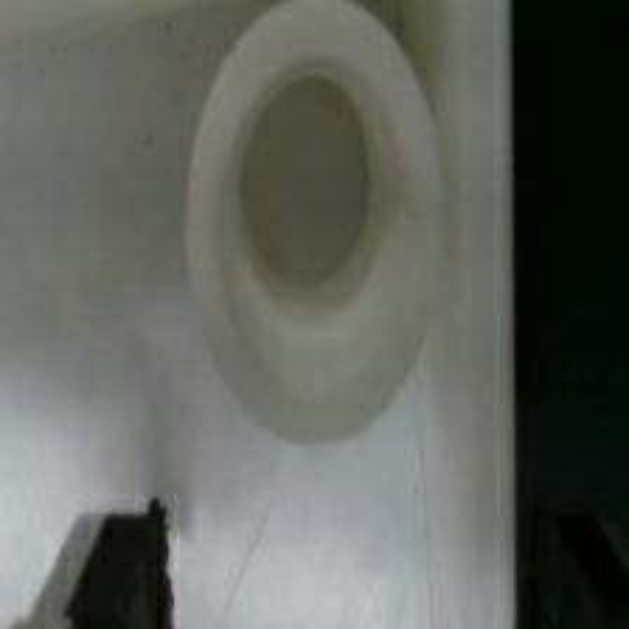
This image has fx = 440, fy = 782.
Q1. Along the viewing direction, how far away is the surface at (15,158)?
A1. 8.2 centimeters.

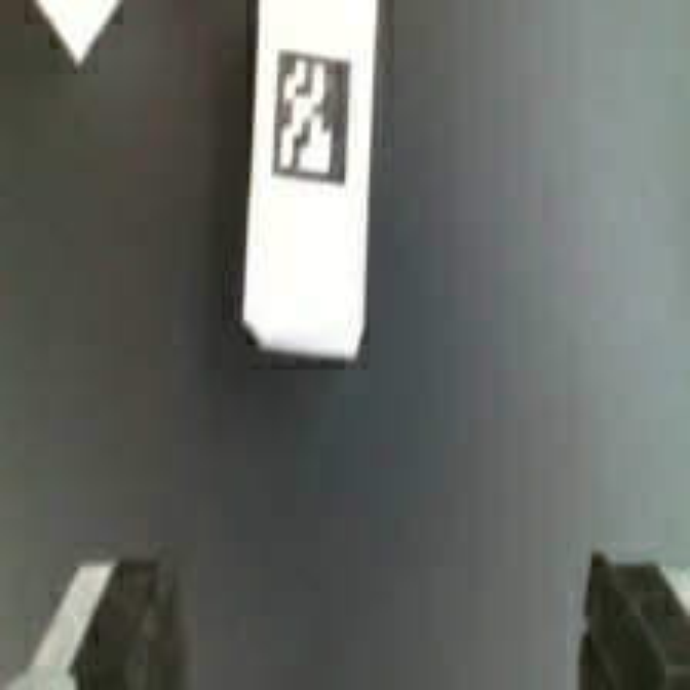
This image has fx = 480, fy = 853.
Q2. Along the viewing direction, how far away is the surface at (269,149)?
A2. 12.4 centimeters.

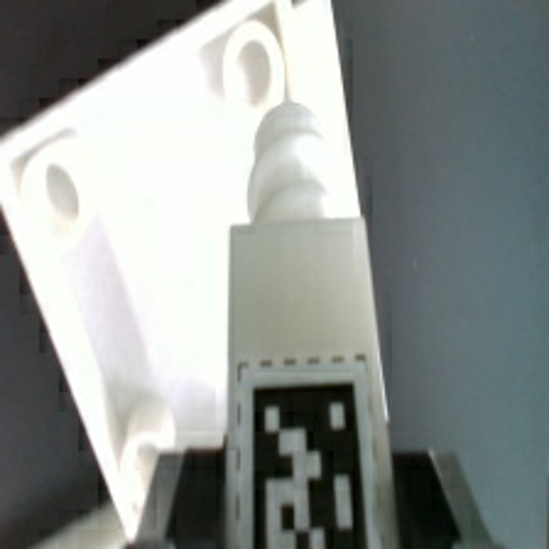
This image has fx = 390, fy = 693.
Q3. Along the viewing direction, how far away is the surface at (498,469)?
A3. 32.0 centimeters.

